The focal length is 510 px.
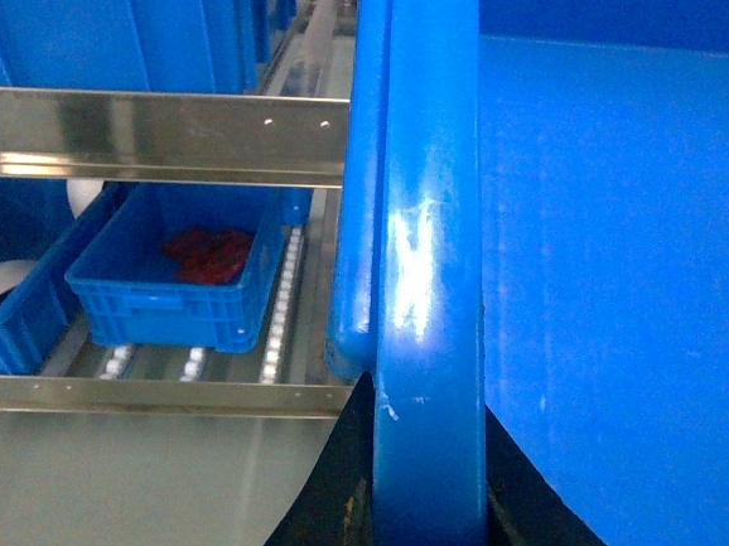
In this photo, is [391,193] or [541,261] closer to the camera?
[391,193]

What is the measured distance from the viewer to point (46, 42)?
0.490 metres

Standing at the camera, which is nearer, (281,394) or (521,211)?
(521,211)

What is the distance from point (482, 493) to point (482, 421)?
0.036ft

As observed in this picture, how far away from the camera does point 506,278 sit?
0.243 meters

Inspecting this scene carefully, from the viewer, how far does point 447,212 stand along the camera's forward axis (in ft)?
0.256

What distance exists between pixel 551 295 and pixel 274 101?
1.216ft

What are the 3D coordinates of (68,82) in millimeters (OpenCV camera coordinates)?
(-301, -195, 516)

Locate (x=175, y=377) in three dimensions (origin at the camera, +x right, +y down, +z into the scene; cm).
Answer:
(-38.4, 21.4, 103.5)

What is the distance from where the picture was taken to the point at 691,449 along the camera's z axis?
0.729ft

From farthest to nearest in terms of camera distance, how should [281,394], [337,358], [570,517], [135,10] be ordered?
[281,394] → [135,10] → [337,358] → [570,517]

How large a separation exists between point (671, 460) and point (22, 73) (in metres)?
0.628

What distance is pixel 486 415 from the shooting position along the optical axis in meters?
0.083

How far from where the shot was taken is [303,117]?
0.521 meters

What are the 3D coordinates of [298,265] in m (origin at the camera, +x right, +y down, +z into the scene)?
(-0.171, -0.020, 1.317)

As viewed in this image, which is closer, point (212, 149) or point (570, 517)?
point (570, 517)

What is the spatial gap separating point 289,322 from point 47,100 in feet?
2.437

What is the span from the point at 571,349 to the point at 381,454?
0.191 m

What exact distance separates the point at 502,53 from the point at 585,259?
12.4 cm

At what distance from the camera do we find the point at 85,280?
92.5 centimetres

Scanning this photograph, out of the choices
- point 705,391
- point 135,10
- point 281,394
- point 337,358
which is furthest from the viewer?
point 281,394

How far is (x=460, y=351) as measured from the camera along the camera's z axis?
7.1cm

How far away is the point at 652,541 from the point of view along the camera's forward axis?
20.5 cm
